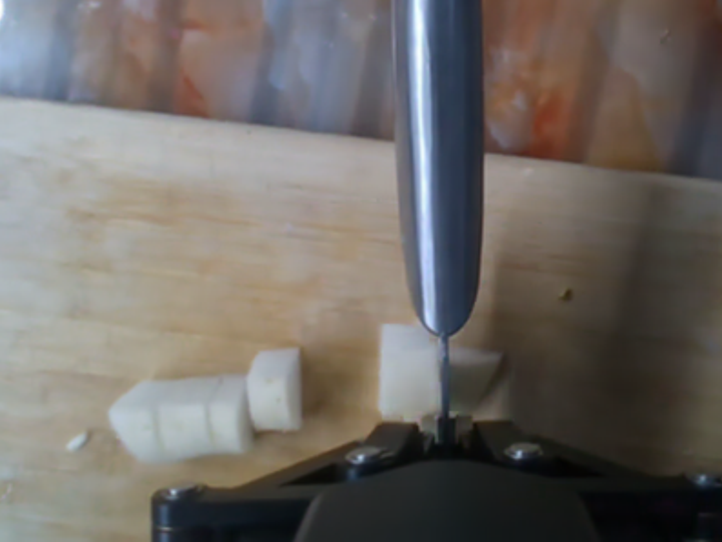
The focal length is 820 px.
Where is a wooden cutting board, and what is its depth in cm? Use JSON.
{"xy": [95, 251], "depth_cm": 30.1}
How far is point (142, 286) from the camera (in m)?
0.30
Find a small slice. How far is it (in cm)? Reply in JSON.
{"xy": [273, 388], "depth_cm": 27.5}
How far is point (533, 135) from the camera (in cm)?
30.4
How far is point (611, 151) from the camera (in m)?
0.30
